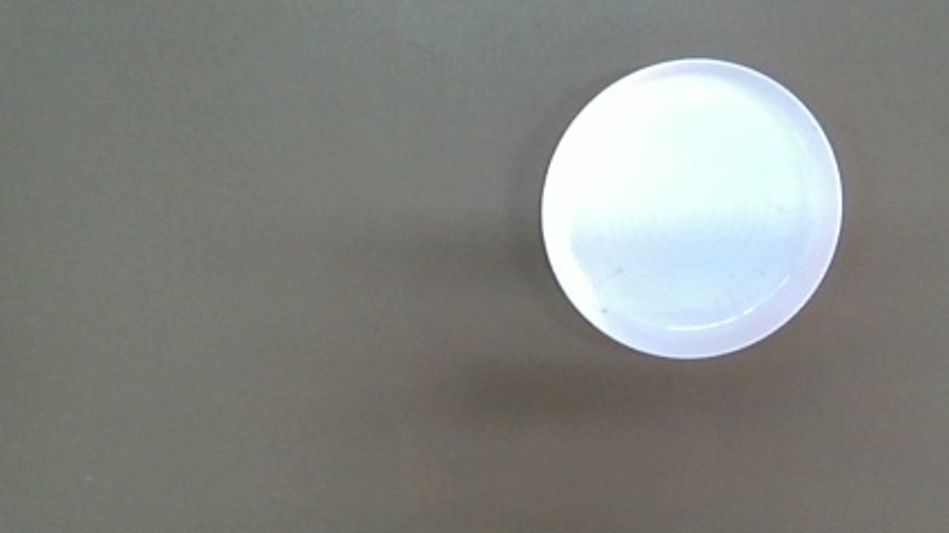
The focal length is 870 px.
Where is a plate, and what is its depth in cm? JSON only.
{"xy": [689, 208], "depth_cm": 54.6}
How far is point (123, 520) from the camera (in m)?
0.592
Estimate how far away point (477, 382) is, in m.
0.575
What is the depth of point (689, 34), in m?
0.524
